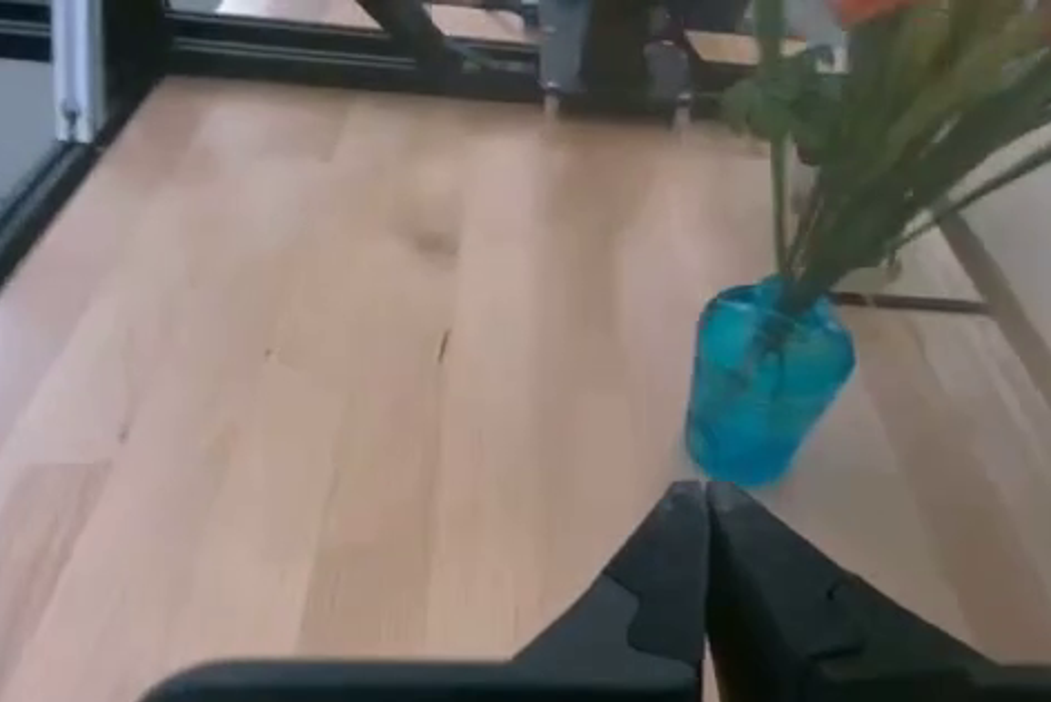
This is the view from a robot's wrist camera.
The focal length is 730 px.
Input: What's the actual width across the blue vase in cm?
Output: 6.5
